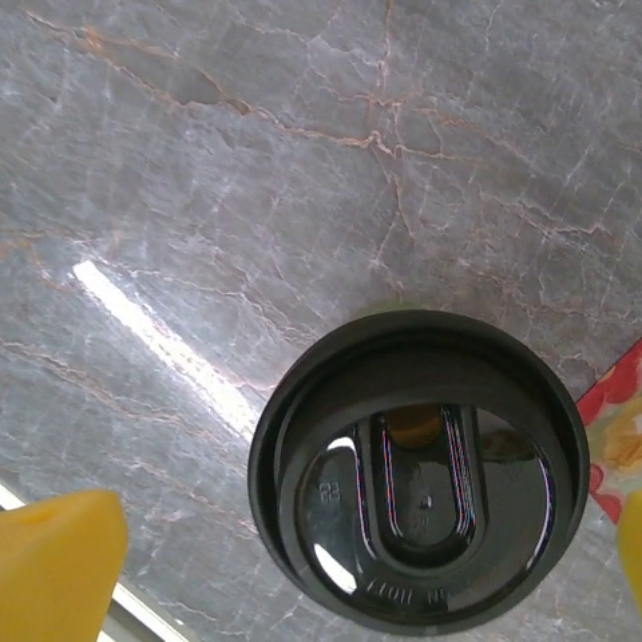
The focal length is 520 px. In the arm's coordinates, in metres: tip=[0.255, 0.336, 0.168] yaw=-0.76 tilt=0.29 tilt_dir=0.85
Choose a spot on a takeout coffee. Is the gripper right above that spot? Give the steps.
Takeout coffee: at (420, 471)
Where the gripper would land: (372, 445)
Error right in the image ~ 0.012 m
Error up in the image ~ -0.008 m
Image right, in the arm's axes = (cos(yaw), sin(yaw)) = (cos(-0.76), sin(-0.76)) = (0.725, -0.689)
Image up, in the arm's axes = (-sin(yaw), cos(yaw)) = (0.689, 0.725)
Move = error right * image right + error up * image up = 0.012 * (0.725, -0.689) + (-0.008) * (0.689, 0.725) = (0.003, -0.014) m
New position = tip + move = (0.255, 0.336) + (0.003, -0.014) = (0.258, 0.322) m
Length of the move = sqrt(0.003**2 + (-0.014)**2) = 0.014 m
Lined up (within 0.02 m)? 0.014 < 0.02, so yes
